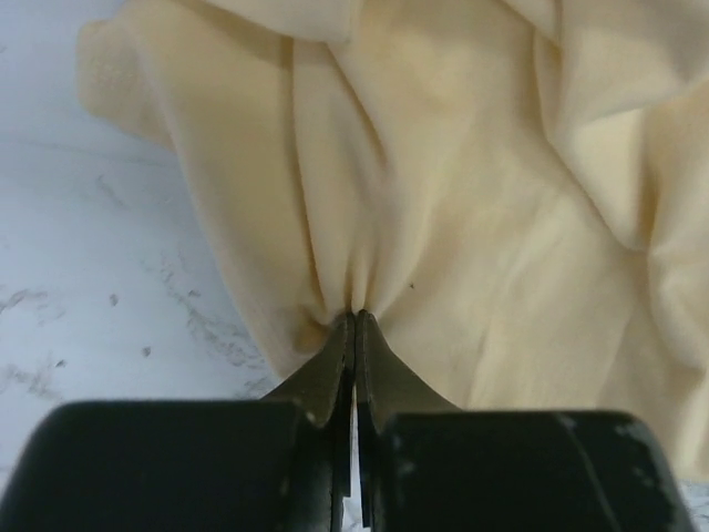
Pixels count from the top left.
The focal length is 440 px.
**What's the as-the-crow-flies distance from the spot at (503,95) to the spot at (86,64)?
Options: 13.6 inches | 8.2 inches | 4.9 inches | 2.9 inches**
4.9 inches

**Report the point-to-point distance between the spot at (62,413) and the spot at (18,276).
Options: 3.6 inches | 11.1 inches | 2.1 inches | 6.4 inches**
6.4 inches

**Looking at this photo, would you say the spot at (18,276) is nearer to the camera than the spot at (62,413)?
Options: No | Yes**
No

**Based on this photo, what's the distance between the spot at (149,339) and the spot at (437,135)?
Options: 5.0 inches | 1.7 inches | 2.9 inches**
5.0 inches

